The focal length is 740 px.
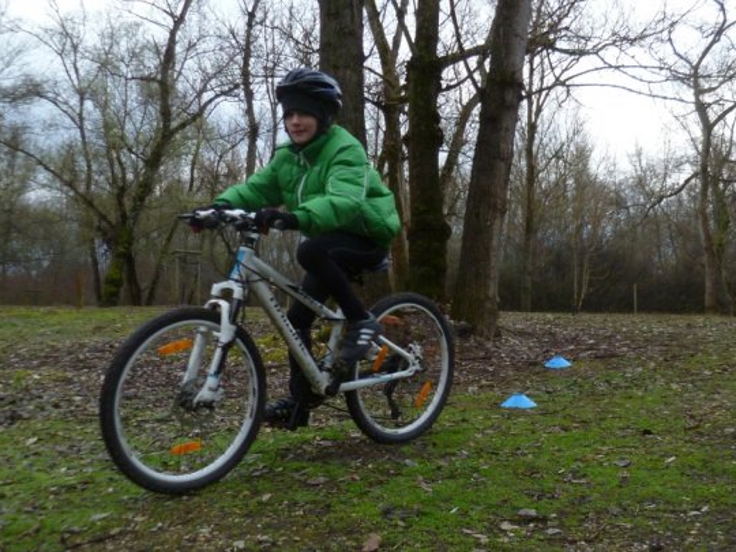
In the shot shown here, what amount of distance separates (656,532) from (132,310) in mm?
17422

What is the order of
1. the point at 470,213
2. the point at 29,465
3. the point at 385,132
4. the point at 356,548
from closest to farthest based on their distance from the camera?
the point at 356,548 < the point at 29,465 < the point at 470,213 < the point at 385,132

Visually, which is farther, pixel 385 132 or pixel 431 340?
pixel 385 132

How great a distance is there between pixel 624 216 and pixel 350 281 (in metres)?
42.0

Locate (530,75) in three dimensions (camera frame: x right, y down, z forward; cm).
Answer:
(572, -704, 2617)

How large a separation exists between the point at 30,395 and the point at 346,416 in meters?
2.95

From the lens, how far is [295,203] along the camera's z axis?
3927 millimetres

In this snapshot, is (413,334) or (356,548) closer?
(356,548)

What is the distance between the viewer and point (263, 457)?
4.10 meters

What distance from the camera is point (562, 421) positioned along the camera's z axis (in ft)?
16.5

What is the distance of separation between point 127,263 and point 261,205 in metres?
31.1

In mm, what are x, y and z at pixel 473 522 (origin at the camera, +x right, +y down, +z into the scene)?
(450, 1053, 3171)

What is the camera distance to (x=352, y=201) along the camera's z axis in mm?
3603

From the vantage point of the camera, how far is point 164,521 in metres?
3.19

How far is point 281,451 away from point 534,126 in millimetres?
27091

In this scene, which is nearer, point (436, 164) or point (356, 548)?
point (356, 548)

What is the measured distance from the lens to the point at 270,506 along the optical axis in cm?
334

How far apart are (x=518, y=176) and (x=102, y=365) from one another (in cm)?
3123

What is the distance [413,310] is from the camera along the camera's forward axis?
468 cm

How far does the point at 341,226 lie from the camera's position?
367 centimetres

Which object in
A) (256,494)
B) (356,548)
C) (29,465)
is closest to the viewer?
(356,548)

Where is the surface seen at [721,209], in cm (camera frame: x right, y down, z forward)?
(1675, -317, 3561)

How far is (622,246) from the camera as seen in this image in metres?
45.2
